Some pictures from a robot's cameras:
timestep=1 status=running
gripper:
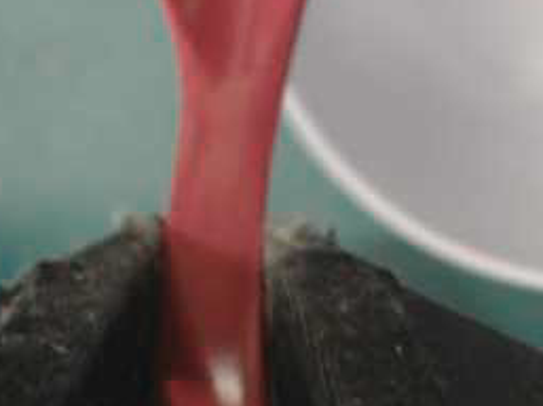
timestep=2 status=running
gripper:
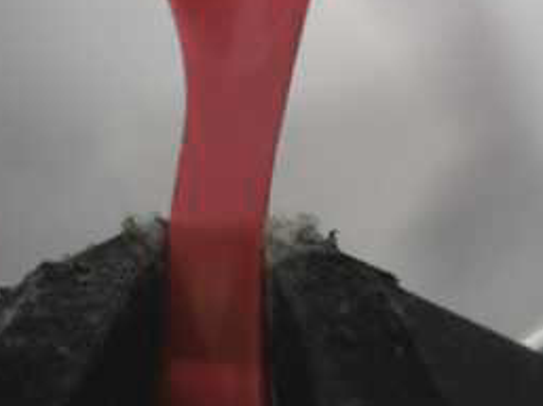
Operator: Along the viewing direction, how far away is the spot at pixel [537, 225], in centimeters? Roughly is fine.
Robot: about 20 centimetres
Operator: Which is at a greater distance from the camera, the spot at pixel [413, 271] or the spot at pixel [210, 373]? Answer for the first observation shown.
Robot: the spot at pixel [413, 271]
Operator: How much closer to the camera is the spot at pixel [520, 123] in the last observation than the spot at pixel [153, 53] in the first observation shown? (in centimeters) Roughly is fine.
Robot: 16 centimetres
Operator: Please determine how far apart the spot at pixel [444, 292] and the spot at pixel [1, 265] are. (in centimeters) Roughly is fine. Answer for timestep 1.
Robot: about 14 centimetres
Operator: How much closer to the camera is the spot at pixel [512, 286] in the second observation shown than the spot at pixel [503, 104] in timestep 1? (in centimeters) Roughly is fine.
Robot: 10 centimetres
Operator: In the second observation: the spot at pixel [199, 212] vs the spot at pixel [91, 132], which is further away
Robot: the spot at pixel [91, 132]
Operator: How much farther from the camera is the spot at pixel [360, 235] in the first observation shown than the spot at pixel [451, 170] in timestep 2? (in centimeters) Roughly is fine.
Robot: 12 centimetres
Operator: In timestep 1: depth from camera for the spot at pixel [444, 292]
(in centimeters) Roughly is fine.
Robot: about 33 centimetres
